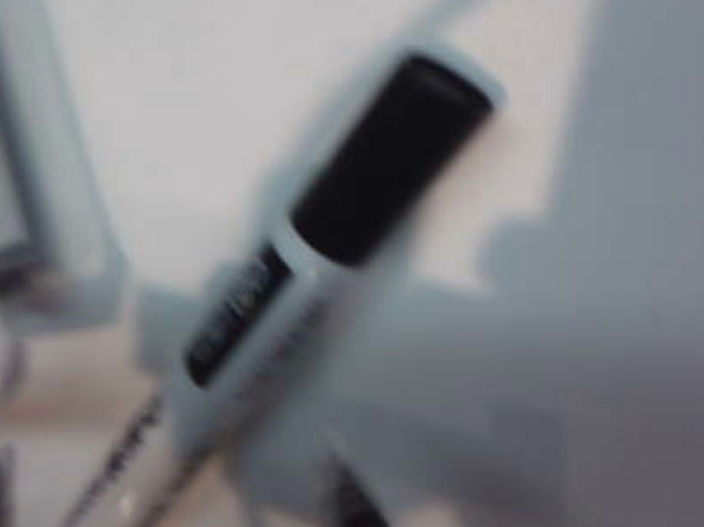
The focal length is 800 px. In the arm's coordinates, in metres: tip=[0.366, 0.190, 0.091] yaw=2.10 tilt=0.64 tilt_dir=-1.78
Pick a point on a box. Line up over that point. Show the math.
Box: pixel (43, 198)
Spot straight below the gripper: (337, 336)
Gap right in the image ~ -0.063 m
Gap up in the image ~ 0.018 m
Image right, in the arm's axes = (cos(yaw), sin(yaw)) = (cos(2.10), sin(2.10)) = (-0.505, 0.863)
Image up, in the arm's axes = (-sin(yaw), cos(yaw)) = (-0.863, -0.505)
Move = gap right * image right + gap up * image up = -0.063 * (-0.505, 0.863) + 0.018 * (-0.863, -0.505) = (0.016, -0.063) m
Goal = tip + move = (0.366, 0.190) + (0.016, -0.063) = (0.382, 0.127) m
Length of the move = sqrt(0.016**2 + (-0.063)**2) = 0.065 m
Already lined up (within 0.02 m)? 0.065 >= 0.02, so no
